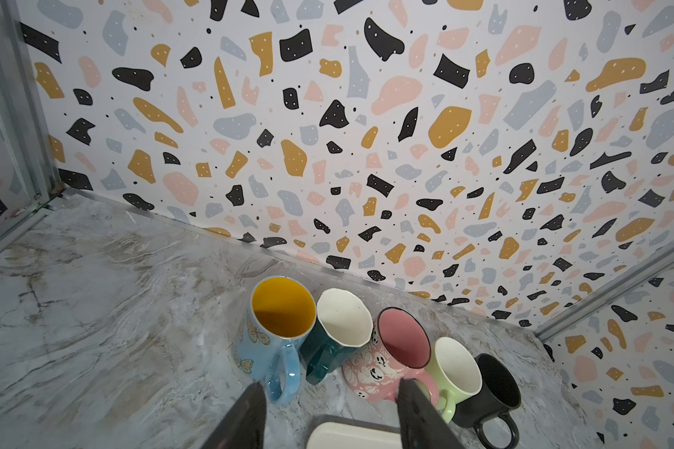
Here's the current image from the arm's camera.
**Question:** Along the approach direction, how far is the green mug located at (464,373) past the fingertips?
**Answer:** roughly 22.6 cm

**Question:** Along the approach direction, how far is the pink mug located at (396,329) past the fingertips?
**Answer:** roughly 24.6 cm

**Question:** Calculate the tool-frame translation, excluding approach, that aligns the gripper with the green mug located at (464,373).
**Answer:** right: 21.2 cm, down: 26.6 cm

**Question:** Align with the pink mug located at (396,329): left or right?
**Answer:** right

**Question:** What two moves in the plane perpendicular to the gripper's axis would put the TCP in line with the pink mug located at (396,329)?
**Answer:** right: 10.1 cm, down: 19.8 cm

